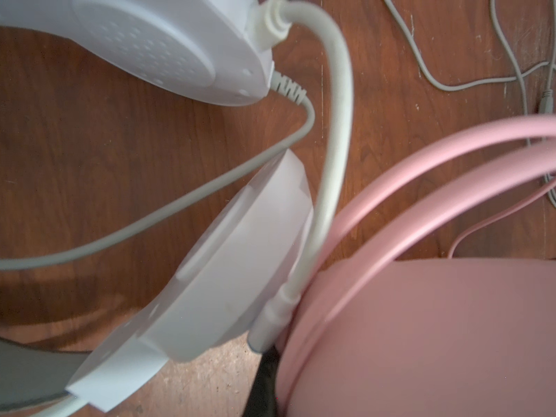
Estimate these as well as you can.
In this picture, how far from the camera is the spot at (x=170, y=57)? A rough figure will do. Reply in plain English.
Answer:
Maybe 0.10 m.
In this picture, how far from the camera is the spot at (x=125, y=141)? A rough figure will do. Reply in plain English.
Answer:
Maybe 0.14 m.
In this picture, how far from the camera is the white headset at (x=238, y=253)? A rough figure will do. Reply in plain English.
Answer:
Maybe 0.07 m.
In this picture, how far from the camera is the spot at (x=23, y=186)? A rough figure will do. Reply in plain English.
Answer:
Maybe 0.13 m.
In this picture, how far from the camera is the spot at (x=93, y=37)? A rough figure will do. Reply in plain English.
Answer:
Maybe 0.10 m.
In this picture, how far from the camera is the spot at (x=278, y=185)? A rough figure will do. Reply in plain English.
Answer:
Maybe 0.08 m.
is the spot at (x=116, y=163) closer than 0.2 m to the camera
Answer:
yep
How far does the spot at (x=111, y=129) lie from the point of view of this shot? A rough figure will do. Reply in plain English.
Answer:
It's about 0.14 m away.
